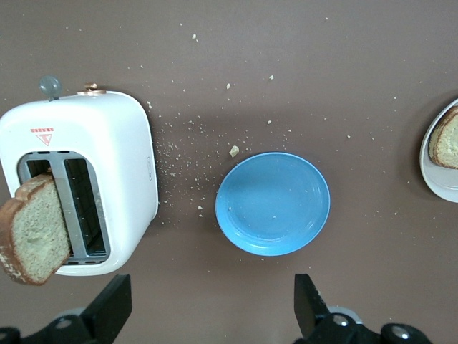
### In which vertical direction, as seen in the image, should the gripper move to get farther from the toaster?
down

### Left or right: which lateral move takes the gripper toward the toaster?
left

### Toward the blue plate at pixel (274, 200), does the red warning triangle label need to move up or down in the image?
down

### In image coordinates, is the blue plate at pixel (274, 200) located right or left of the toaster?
right

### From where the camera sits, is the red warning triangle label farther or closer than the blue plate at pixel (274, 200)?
closer

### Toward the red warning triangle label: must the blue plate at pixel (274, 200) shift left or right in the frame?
left

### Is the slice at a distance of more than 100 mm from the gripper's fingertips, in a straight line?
yes

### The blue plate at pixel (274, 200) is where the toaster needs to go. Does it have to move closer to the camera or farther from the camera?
farther

